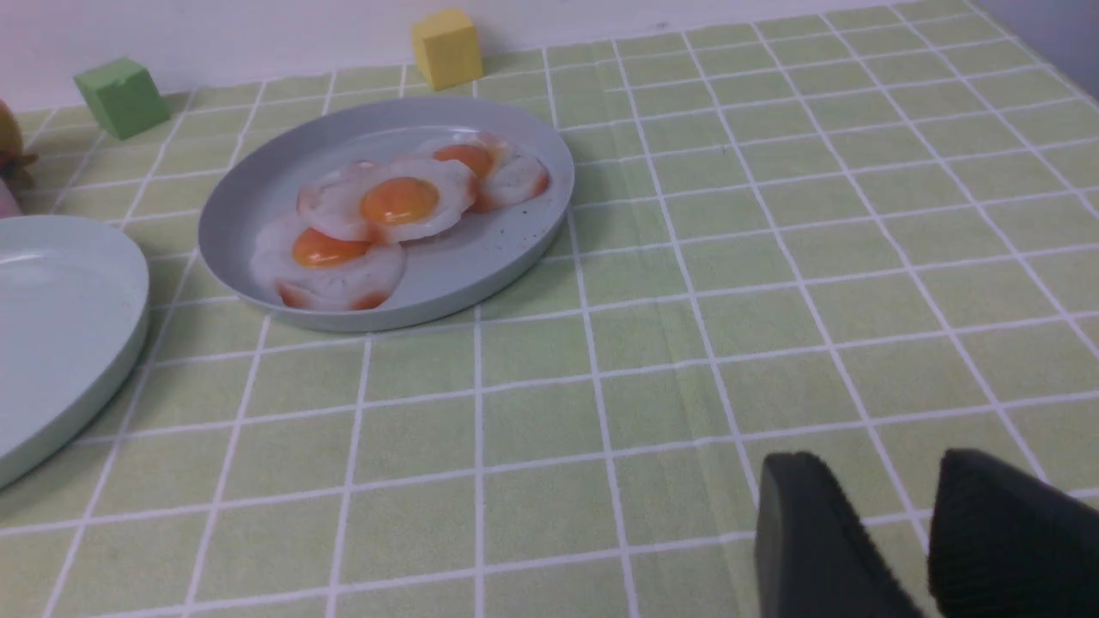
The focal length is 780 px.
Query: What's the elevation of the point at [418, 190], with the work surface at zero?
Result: 23 millimetres
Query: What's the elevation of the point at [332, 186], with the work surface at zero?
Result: 21 millimetres
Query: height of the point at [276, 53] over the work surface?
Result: 16 millimetres
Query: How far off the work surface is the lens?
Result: 236 millimetres
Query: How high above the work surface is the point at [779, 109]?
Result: 0 millimetres
